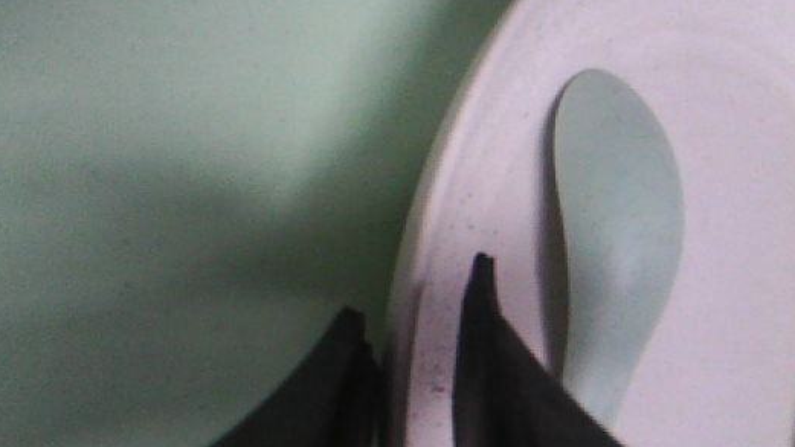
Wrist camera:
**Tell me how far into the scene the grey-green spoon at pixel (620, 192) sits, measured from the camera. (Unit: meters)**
Around 0.164 m

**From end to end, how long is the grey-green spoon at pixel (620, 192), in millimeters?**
Around 72 mm

